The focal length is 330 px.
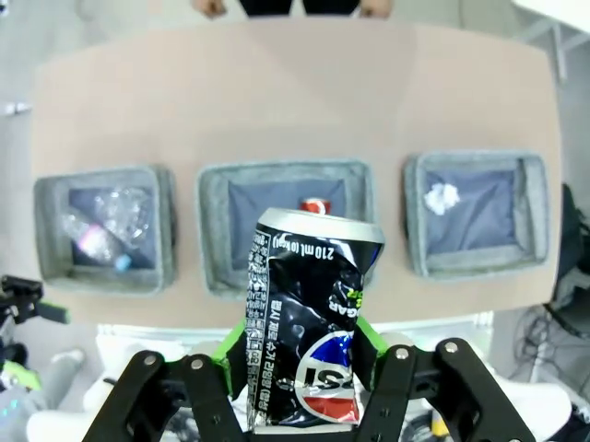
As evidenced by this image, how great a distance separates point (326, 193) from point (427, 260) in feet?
0.748

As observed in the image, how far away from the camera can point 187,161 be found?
1.941 feet

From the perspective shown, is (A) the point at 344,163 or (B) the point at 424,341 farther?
(B) the point at 424,341

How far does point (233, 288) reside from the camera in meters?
0.591

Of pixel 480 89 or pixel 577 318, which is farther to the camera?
pixel 577 318

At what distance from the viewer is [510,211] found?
0.594 meters

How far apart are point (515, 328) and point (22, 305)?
82.62 inches

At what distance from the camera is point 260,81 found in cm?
57.3

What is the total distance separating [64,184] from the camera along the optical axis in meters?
0.583

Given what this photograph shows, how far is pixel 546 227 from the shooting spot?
0.521 meters

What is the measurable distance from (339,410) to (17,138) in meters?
2.207

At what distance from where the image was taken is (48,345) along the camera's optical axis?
5.327 ft

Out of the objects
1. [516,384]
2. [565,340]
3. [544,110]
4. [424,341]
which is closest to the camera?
[516,384]

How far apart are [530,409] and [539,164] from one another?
1.500 feet

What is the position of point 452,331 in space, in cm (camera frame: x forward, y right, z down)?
(78.1, 41.5, 26.4)

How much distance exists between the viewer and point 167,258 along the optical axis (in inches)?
21.86

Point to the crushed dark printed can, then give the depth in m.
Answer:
[309,319], 0.109 m

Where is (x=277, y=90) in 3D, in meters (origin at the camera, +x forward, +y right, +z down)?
(0.576, -0.028, -0.254)
